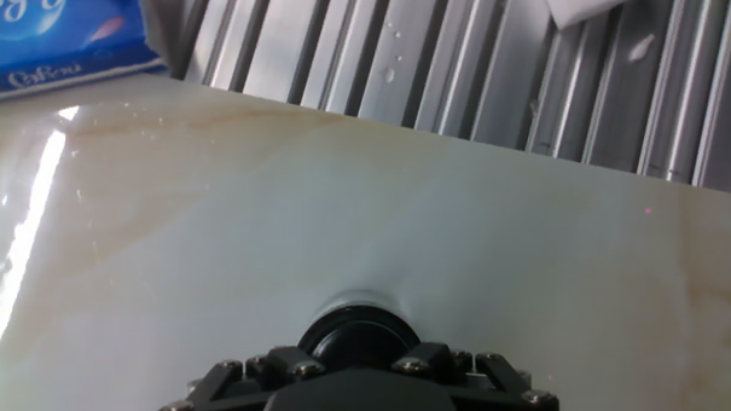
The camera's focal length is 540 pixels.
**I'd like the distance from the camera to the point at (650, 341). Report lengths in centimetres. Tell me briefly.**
Seen from the camera, the point at (650, 341) lies at a depth of 36.4 cm.

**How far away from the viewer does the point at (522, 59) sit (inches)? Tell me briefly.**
The range from the camera to the point at (522, 59) is 15.0 in.

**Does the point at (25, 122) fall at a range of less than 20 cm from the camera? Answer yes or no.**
No

